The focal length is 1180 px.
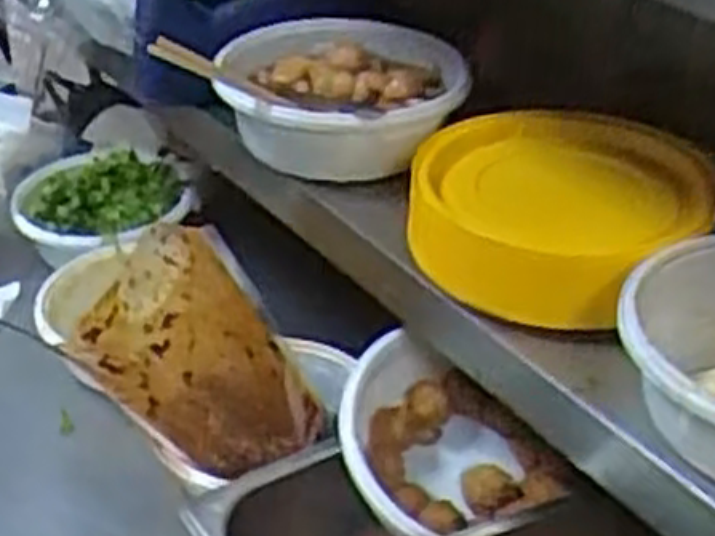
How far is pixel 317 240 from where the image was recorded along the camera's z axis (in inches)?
30.89

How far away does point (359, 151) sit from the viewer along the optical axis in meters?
0.781

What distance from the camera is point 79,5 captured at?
0.978 metres

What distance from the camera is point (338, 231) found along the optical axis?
29.10 inches

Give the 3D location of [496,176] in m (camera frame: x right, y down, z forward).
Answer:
(0.085, -0.056, 0.735)

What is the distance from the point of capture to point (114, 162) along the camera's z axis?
1150 millimetres

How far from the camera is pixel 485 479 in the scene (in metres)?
0.777

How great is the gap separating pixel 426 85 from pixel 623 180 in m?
0.161

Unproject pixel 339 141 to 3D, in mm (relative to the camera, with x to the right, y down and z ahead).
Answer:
(-12, -82, 772)

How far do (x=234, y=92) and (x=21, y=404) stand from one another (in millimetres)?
375

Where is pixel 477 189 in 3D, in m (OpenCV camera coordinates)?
(0.074, -0.048, 0.737)

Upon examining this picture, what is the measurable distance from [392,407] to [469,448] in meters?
0.058

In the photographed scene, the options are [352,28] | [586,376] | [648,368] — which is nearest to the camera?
[648,368]

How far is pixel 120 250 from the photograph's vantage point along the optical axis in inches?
40.42

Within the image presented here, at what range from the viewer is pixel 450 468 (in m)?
0.794

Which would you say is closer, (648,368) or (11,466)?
(648,368)

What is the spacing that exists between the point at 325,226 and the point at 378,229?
41mm

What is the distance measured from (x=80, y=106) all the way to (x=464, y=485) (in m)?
0.716

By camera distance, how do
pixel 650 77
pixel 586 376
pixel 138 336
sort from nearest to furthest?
pixel 586 376, pixel 138 336, pixel 650 77

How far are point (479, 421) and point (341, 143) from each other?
0.207 m

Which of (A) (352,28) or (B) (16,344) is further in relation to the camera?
(B) (16,344)

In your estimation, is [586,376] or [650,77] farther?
[650,77]

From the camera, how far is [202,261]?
848 millimetres
